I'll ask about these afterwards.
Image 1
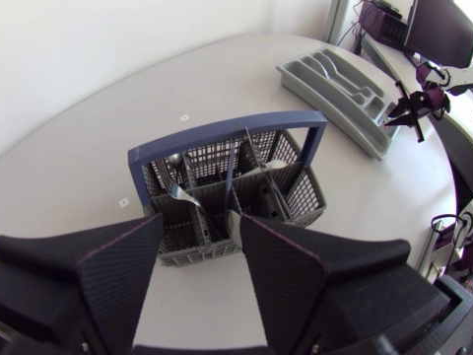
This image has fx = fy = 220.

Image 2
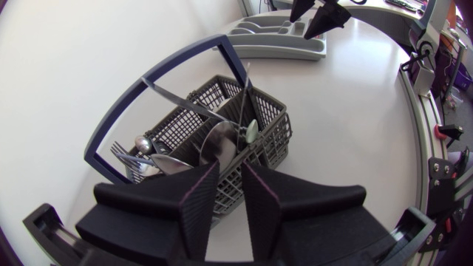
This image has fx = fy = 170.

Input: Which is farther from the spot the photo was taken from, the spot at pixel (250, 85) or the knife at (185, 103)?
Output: spot at pixel (250, 85)
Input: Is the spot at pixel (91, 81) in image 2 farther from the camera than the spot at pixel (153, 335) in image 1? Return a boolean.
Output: True
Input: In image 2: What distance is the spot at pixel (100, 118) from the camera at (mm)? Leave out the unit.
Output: 497
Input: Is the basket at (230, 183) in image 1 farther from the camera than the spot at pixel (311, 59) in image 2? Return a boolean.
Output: False
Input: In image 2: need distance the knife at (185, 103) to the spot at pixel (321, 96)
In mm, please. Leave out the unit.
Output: 297
